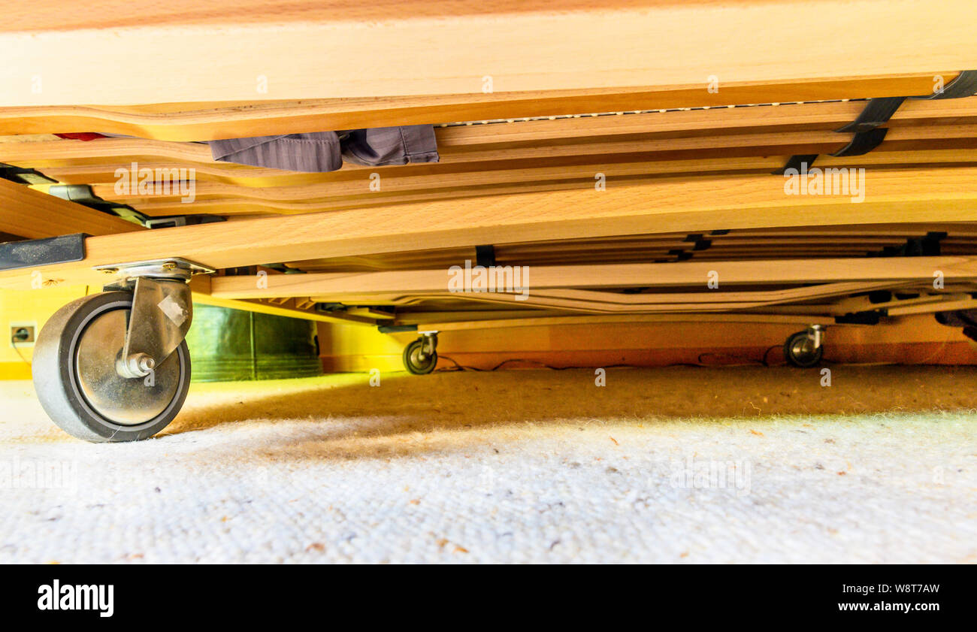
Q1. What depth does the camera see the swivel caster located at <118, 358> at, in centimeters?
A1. approx. 26.6 cm

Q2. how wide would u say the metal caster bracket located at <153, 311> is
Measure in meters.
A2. approx. 0.045 m

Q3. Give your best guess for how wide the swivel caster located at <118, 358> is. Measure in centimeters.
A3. approx. 7.3 cm

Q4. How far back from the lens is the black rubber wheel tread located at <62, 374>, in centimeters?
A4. approx. 24.6 cm

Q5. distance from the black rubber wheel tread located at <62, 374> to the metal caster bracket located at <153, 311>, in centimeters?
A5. approx. 4.5 cm

